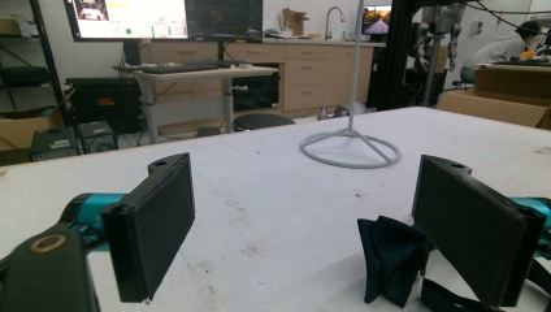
The surface at x=94, y=55 is at a depth of 2.50 m.
The z-distance from the camera to the surface at x=447, y=21 is 2.93 m.
Judging by eye, the surface at x=107, y=177 is 0.31 m from the camera.
